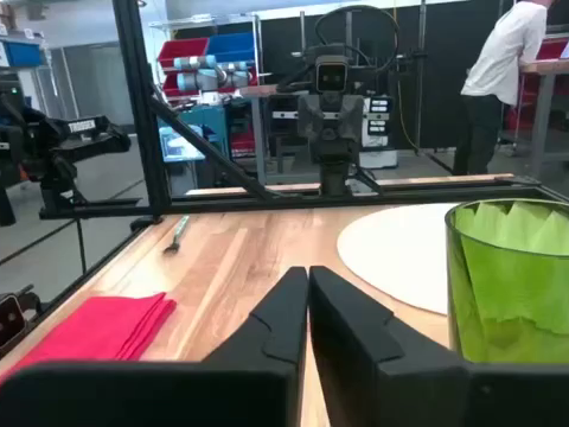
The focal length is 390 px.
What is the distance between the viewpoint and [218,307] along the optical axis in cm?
43.6

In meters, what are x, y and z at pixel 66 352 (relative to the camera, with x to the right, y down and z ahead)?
(-0.212, 0.135, 0.358)

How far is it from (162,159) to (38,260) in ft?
8.201

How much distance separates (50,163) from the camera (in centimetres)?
76.5

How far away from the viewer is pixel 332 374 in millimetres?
80

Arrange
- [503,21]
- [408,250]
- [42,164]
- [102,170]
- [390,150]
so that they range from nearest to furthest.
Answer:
[408,250] → [42,164] → [503,21] → [390,150] → [102,170]

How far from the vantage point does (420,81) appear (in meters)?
4.037

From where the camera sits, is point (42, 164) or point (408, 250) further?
point (42, 164)

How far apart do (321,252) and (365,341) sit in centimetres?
49.8

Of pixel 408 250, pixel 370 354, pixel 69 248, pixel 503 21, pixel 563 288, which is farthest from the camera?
pixel 69 248

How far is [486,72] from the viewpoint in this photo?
2.684m

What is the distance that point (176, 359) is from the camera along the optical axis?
35.6 centimetres

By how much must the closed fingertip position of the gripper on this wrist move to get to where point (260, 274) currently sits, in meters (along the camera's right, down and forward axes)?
(-0.039, 0.062, 0.399)

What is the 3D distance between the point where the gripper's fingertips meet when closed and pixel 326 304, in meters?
0.027

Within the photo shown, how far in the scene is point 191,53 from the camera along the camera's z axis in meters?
4.438

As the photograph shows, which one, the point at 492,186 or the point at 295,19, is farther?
the point at 295,19

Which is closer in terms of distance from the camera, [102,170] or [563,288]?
[563,288]

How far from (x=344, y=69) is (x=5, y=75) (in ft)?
14.284

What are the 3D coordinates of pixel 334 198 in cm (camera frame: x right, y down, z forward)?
(9.8, -2.9, 75.3)

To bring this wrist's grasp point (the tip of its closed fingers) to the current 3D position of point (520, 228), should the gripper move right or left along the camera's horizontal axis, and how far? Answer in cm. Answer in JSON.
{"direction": "right", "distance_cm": 14.2}

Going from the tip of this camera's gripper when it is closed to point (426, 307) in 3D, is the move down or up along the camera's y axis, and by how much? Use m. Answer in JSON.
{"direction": "down", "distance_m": 0.079}

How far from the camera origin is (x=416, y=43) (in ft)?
13.000

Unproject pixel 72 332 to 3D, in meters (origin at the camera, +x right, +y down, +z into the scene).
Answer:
(-0.224, 0.126, 0.390)

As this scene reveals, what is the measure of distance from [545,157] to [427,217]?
10.766 feet

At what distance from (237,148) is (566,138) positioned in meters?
2.798

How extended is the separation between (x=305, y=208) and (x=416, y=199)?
0.214 m

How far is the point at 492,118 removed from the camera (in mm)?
2724
